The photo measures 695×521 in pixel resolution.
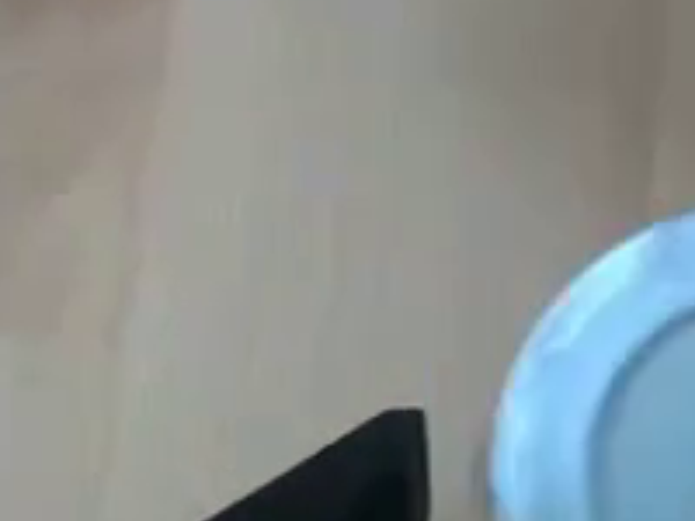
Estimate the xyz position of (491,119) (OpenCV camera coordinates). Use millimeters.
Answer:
(27, -26, 205)

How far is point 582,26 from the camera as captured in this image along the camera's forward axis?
0.205 meters

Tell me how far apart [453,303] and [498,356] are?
12 millimetres

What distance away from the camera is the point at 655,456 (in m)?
0.085

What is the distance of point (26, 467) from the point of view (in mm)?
212

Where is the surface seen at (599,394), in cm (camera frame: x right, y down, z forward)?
(2.0, 1.1, 8.7)

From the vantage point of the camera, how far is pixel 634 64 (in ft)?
0.659

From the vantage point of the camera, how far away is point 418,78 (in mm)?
210

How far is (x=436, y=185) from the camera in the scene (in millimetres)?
205

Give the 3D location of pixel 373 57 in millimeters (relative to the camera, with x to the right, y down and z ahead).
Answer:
(6, -38, 213)

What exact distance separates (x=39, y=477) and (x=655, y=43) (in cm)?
13.4

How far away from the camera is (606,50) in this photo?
203 millimetres

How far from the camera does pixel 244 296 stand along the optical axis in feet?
0.685

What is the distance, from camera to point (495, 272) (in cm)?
19.9
